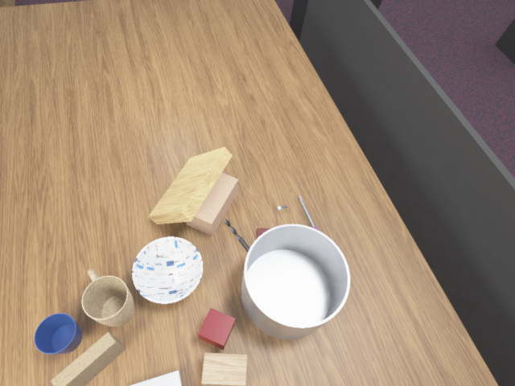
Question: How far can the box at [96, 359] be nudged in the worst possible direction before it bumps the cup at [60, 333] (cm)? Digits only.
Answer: 3.2

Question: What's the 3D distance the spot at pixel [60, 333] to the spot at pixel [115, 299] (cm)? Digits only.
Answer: 10.1

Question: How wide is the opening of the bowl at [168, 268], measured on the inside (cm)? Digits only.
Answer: 12.2

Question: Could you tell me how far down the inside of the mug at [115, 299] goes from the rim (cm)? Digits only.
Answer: 8.7

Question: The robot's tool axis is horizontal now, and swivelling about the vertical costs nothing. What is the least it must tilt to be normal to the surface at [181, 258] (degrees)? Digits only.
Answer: 46

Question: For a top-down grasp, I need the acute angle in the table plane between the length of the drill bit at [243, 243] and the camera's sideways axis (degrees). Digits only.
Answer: 53

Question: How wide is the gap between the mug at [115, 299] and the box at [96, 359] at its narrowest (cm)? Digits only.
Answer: 1.7

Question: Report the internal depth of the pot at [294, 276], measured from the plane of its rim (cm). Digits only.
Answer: 11.0

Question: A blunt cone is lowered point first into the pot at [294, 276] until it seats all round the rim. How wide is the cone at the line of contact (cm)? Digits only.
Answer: 17.6

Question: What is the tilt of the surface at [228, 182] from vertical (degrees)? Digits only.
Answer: 90

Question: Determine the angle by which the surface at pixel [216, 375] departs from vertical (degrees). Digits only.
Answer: 90

